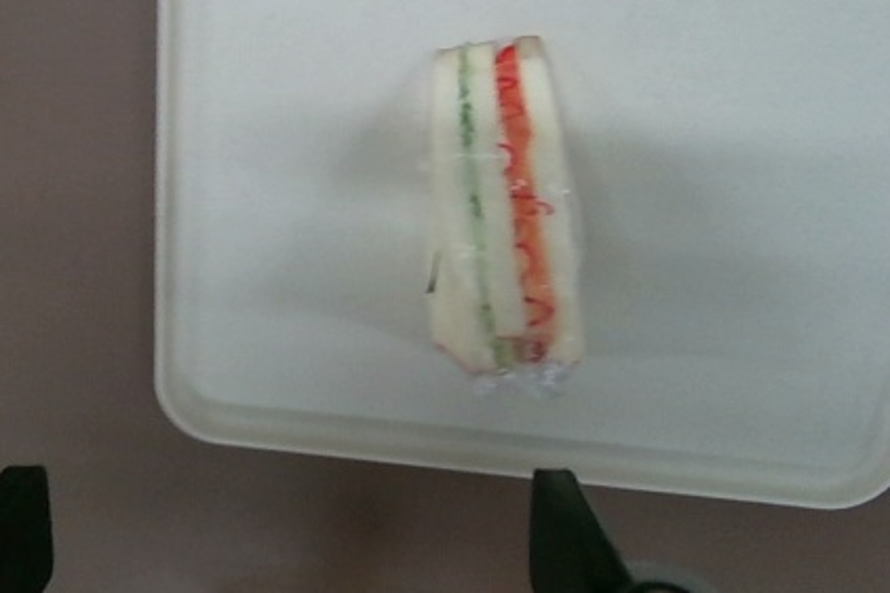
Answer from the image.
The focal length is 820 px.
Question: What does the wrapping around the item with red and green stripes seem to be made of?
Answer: It seems to be made of thin, clear plastic film.

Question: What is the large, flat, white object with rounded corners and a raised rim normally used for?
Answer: Holding or carrying things

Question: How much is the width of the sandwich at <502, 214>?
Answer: 0.055 metres or so.

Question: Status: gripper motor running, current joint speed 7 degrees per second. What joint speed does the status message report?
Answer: 7 degrees per second

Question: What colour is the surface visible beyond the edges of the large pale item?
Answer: Brownish grey

